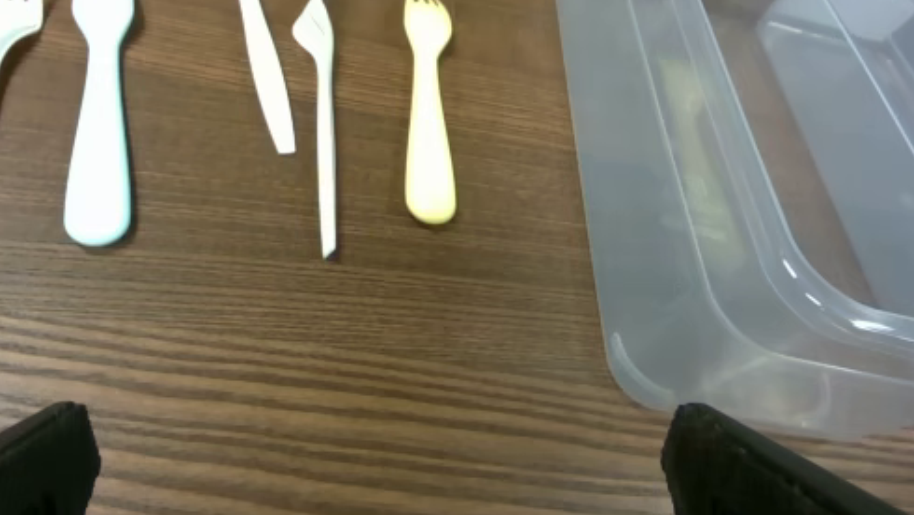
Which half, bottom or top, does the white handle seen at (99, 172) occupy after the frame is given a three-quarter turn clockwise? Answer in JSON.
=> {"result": "bottom"}
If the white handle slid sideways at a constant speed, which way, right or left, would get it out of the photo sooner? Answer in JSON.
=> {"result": "left"}
